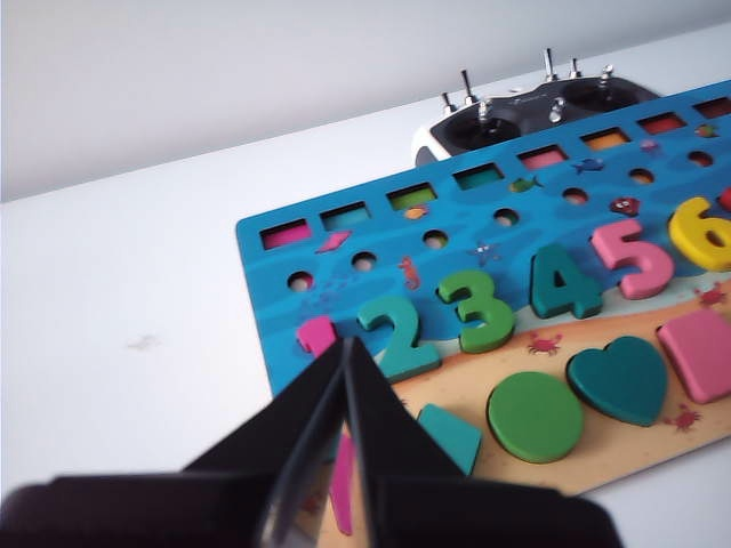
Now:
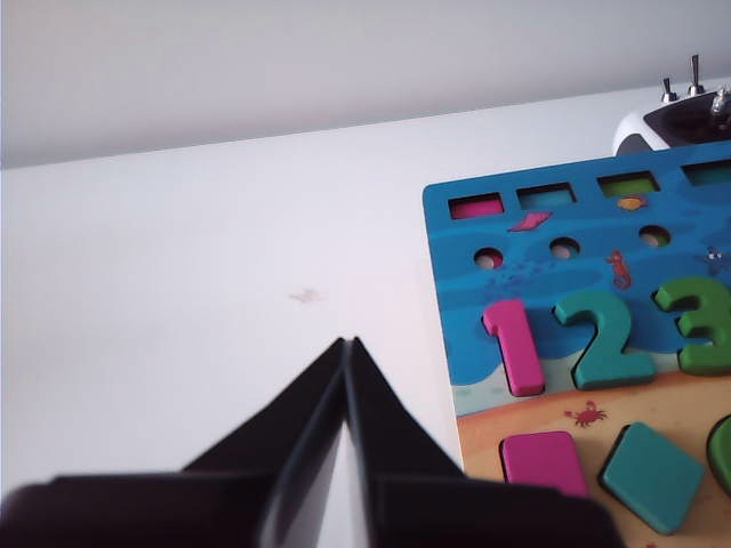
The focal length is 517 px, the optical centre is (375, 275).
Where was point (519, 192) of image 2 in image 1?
[322, 215]
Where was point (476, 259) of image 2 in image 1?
[290, 284]
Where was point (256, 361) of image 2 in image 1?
[90, 422]
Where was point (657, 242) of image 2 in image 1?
[439, 244]
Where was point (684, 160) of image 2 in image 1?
[455, 169]
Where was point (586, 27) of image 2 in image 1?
[380, 49]
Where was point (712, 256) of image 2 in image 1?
[480, 249]
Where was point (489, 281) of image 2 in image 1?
[302, 302]
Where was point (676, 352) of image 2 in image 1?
[458, 337]
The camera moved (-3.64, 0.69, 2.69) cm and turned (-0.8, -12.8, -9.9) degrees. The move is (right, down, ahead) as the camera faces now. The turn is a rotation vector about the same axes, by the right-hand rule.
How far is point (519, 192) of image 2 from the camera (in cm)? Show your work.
In image 1: (322, 215)
Lens distortion: small
With the camera's turn undone = (322, 215) rotated by (0.8, 12.8, 9.9) degrees = (449, 209)
Parallax in x = 449 - 519 = -70 px
Pixels from centre = 449 - 375 = 74 px
Depth = (focal length · move right - pixels from centre · move ahead) / parallax = (517 · (-3.64) - 74 · 2.69) / (-70) = (-1881.88 - 199.06) / (-70) = -2080.94 / (-70) = 29.7 cm
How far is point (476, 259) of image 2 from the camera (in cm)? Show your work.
In image 1: (290, 284)
Lens distortion: small
With the camera's turn undone = (290, 284) rotated by (0.8, 12.8, 9.9) degrees = (406, 272)
Parallax in x = 406 - 476 = -70 px
Pixels from centre = 406 - 375 = 31 px
Depth = (focal length · move right - pixels from centre · move ahead) / parallax = (517 · (-3.64) - 31 · 2.69) / (-70) = (-1881.88 - 83.39) / (-70) = -1965.27 / (-70) = 28.1 cm
